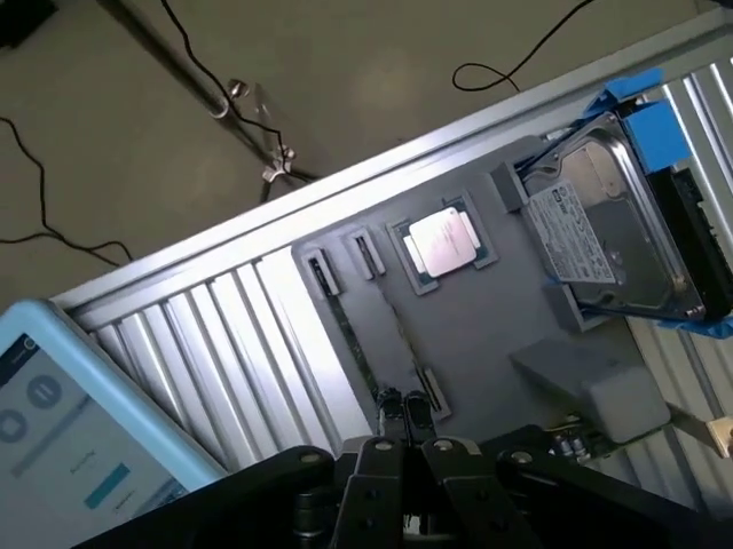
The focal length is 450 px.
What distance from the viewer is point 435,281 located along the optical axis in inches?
12.76

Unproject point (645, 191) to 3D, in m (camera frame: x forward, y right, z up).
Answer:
(0.189, 0.118, 0.037)

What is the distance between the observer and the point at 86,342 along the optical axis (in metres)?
0.31

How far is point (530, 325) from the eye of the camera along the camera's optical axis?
333mm

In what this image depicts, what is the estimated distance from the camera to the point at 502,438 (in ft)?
0.99

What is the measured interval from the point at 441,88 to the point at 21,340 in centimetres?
112.7

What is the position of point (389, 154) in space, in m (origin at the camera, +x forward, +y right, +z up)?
(0.344, 0.019, 0.095)

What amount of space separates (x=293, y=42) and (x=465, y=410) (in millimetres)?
1166

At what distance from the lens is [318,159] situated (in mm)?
1190

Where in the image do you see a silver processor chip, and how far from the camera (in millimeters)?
(446, 243), 321 millimeters

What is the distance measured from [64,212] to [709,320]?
4.596ft

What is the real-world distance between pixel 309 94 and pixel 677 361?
1092 mm

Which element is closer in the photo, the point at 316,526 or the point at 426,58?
the point at 316,526

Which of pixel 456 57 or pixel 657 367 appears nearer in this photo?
pixel 657 367

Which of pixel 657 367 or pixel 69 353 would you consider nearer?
pixel 69 353

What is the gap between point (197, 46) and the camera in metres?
1.20

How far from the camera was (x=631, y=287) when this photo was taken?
22.4cm

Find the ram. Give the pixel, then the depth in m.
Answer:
[352,336], 0.335 m

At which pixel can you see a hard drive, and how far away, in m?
(607, 229), 0.223 m

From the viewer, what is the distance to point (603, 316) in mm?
294

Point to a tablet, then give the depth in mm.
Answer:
(69, 424), 309 mm

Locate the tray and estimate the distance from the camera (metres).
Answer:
[493,310], 0.333 metres
